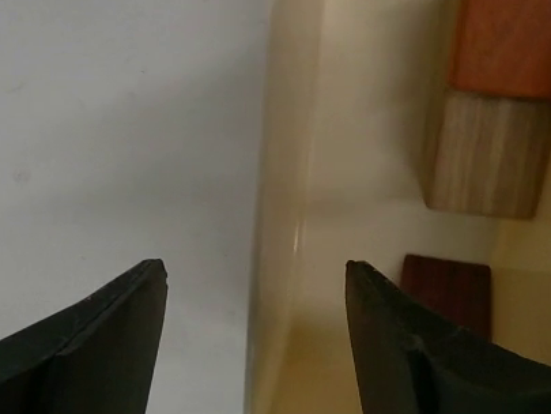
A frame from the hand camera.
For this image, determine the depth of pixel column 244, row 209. Close to 19.9 centimeters.
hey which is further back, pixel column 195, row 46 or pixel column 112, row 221 Pixel column 112, row 221 is the more distant one.
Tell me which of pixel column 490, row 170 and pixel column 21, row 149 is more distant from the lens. Probably pixel column 21, row 149.
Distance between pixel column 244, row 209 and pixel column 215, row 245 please 2.0 centimeters or so.
